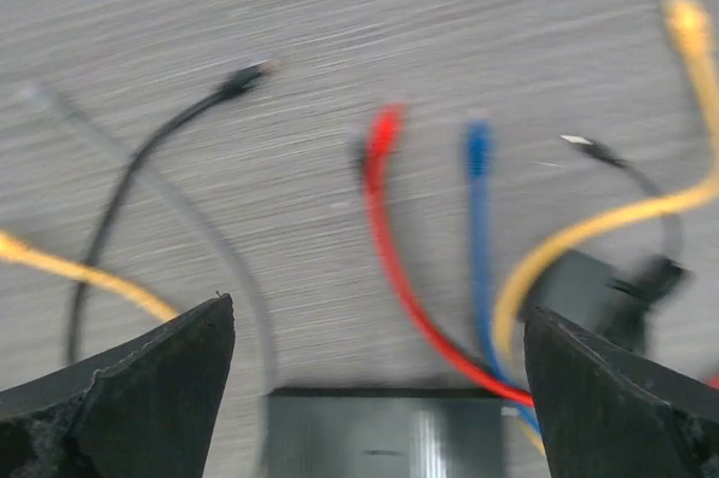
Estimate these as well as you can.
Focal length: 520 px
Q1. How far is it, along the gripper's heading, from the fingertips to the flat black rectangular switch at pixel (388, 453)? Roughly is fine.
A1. 19 mm

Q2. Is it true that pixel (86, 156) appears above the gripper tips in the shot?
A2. yes

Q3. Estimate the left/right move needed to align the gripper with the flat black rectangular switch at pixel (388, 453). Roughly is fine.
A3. right 6 mm

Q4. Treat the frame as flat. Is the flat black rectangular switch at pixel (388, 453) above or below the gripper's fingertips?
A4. below

